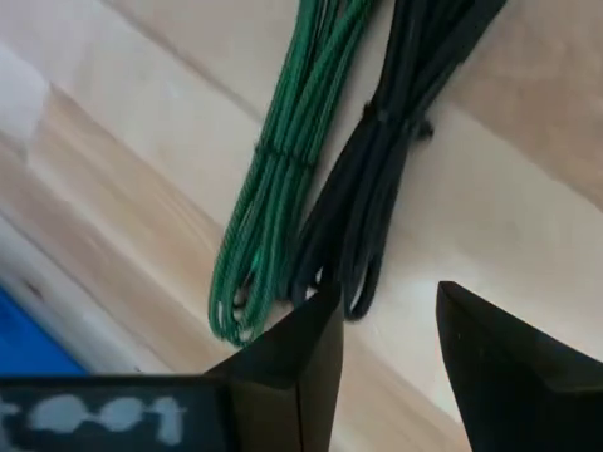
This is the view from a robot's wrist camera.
From fingertips to the blue tray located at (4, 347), what's the distance?
Answer:
196 millimetres
